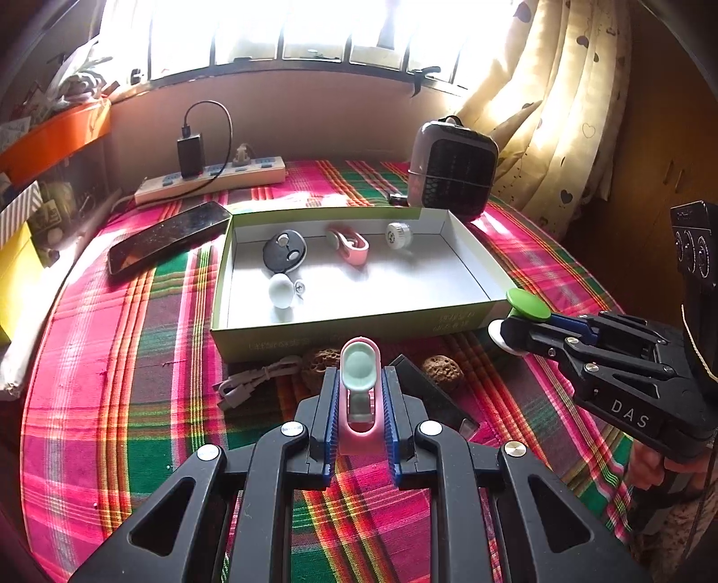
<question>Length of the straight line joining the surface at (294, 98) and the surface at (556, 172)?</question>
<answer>787 mm</answer>
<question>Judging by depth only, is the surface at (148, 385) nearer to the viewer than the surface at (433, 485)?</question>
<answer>No</answer>
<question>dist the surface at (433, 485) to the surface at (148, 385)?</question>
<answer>187 mm</answer>
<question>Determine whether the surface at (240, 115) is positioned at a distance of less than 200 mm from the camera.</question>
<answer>No</answer>
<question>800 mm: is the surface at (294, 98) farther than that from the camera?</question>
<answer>No</answer>
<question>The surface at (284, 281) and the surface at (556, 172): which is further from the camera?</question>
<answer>The surface at (556, 172)</answer>
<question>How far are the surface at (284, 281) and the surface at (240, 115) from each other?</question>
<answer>457 mm</answer>
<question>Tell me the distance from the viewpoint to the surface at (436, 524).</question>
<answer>46 mm</answer>
